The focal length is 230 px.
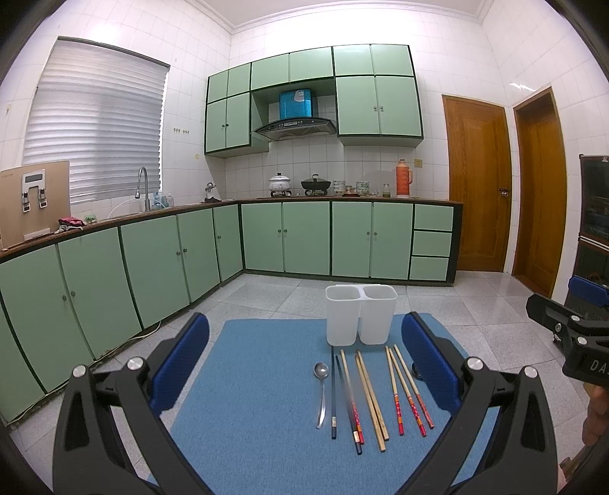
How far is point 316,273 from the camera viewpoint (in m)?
2.24

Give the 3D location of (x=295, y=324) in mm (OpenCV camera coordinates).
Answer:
(-30, 191, 586)

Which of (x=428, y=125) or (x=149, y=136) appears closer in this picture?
(x=149, y=136)

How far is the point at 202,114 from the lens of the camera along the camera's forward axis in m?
2.22

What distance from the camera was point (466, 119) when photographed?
6.143ft

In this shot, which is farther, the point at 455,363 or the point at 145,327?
the point at 145,327

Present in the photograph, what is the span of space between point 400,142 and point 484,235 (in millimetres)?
1450

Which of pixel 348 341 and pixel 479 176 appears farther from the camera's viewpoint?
pixel 479 176

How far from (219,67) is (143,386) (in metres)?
3.52

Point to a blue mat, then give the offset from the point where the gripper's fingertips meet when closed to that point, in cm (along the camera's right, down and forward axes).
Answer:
[247,381], offset (-11.2, 21.1, 25.1)

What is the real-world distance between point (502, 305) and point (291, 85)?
285.9cm

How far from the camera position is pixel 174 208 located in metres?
1.52

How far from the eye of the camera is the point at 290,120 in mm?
2003

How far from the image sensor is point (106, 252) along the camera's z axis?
0.94 metres

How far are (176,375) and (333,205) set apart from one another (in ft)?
6.63

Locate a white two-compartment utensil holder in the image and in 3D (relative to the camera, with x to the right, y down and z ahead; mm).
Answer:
(359, 314), at (111, 134, 470)

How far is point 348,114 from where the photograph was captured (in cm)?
185.9

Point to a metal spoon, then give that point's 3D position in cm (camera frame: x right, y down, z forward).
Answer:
(321, 392), at (2.6, 24.9, 35.7)

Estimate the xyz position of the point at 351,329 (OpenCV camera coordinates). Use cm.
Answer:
(9.5, 16.8, 47.4)

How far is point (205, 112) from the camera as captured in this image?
2254 millimetres
